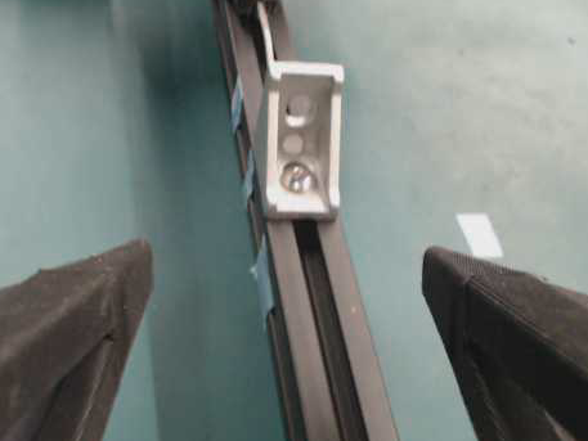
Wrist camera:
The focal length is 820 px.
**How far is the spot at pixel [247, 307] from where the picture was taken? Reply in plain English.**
About 228 millimetres from the camera.

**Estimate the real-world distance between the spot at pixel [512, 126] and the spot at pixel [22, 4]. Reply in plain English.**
I'd say 188 millimetres.

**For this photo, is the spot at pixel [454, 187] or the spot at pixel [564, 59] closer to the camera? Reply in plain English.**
The closer one is the spot at pixel [454, 187].

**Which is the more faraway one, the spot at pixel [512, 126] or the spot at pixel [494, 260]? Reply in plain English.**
Farther: the spot at pixel [512, 126]

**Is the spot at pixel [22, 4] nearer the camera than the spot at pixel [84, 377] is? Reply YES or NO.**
NO

